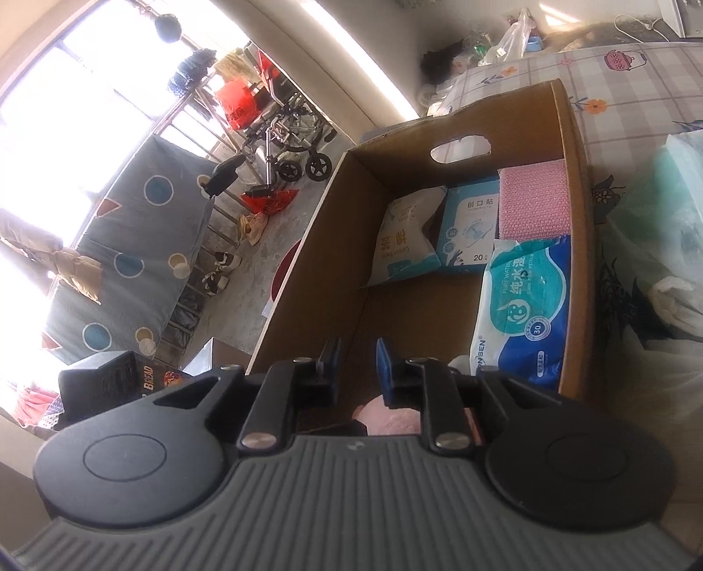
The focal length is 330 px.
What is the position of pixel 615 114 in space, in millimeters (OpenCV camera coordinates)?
(351, -208, 304)

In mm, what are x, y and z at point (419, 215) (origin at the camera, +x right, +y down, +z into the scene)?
(75, -62, 387)

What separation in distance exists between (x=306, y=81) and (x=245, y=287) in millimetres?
1304

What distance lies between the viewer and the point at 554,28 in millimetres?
1177

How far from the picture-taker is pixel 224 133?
7.797 feet

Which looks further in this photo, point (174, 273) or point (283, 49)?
point (174, 273)

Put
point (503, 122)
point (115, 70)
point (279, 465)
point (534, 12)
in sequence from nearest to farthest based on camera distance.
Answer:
1. point (279, 465)
2. point (503, 122)
3. point (534, 12)
4. point (115, 70)

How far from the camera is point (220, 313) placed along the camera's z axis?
209.7 centimetres

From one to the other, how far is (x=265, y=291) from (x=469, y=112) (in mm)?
1655

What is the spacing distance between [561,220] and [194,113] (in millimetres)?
2760

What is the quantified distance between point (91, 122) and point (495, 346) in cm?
284.7

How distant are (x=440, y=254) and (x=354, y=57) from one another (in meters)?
1.48

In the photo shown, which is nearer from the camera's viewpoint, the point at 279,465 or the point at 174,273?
the point at 279,465

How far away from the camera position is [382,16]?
55.86 inches

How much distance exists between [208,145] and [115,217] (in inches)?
38.39

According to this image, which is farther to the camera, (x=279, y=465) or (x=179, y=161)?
(x=179, y=161)

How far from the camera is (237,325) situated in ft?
6.10

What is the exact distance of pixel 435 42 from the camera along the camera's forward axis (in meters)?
1.64

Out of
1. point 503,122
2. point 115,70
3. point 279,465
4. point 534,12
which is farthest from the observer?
point 115,70

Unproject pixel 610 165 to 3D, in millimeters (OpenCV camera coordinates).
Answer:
(296, -119, 285)

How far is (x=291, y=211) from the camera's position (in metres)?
2.12

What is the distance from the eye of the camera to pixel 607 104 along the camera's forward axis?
0.32m

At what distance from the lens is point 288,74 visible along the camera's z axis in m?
1.48
